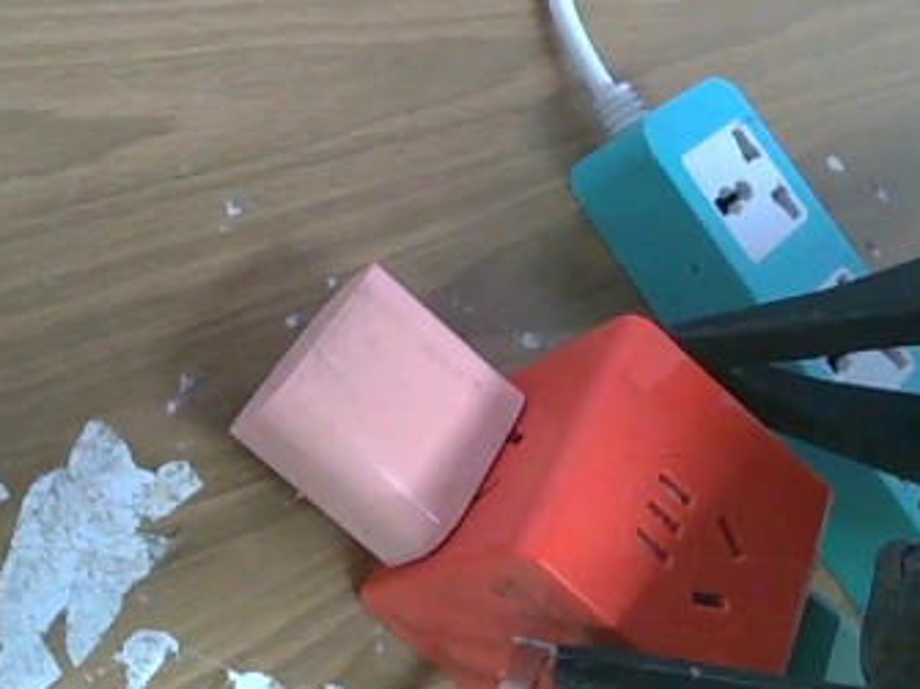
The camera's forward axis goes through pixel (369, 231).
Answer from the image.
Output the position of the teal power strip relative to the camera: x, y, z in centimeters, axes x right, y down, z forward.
(8.7, -0.5, 27.6)
